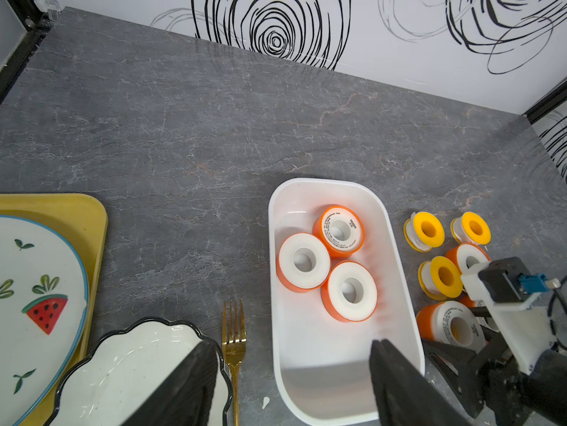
Using depth, how far is the spot at pixel column 554, row 169 from the spot at pixel column 287, row 263? Report lengths in cm. Answer in JSON.

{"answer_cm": 74.8}

Report the depth value at the spot at pixel column 419, row 280. Report lengths in cm. Answer in JSON.

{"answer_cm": 35.8}

Is it the case that the spot at pixel column 518, row 126 lies farther from the camera than the spot at pixel column 413, row 198? Answer in JSON.

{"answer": true}

Say whether the spot at pixel column 287, row 263 is located less than 42 centimeters from the camera that shot this. Answer in JSON.

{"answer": true}

